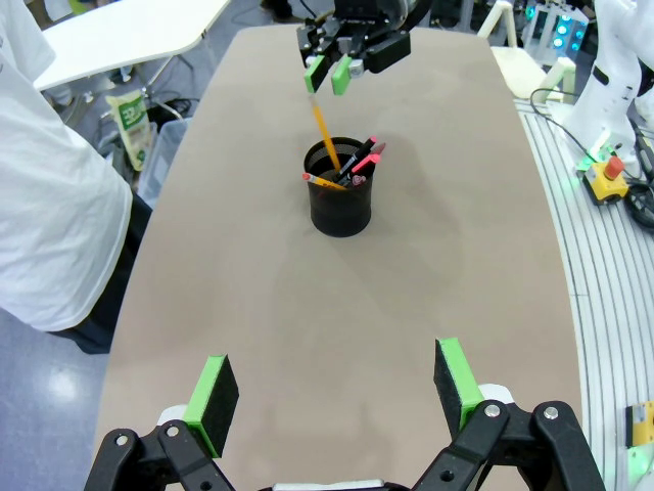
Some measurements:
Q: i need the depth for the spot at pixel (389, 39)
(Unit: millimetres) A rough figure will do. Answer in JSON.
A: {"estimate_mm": 357}
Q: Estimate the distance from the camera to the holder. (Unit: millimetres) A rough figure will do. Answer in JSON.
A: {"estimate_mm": 410}
